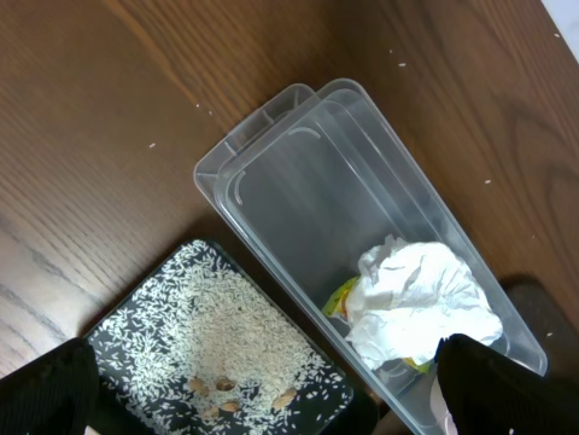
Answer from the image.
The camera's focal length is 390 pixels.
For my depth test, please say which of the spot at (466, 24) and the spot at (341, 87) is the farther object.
the spot at (466, 24)
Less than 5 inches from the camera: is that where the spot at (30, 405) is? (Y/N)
Y
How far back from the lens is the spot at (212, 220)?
14.5 inches
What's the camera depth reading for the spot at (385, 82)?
15.8 inches
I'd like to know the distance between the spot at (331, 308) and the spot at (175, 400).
6.9 inches
